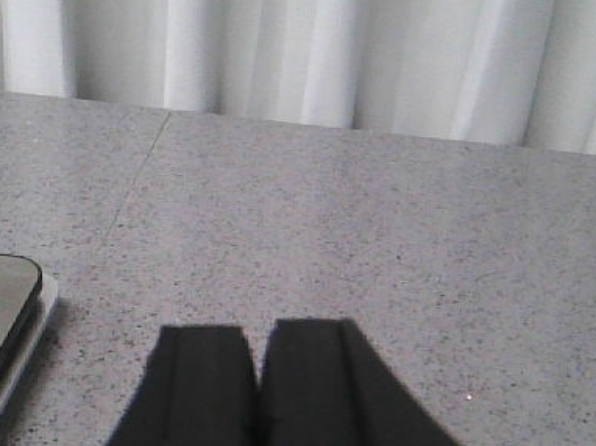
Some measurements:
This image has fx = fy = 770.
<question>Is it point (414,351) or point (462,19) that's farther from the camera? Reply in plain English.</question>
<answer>In terms of distance to the camera, between point (414,351) and point (462,19) the larger belongs to point (462,19).</answer>
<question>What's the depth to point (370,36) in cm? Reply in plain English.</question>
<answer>Point (370,36) sits 69.1 centimetres from the camera.</answer>
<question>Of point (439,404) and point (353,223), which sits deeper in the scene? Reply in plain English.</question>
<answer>Measured from the camera, the farther of point (439,404) and point (353,223) is point (353,223).</answer>
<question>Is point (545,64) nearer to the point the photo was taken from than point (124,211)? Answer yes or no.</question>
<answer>no</answer>
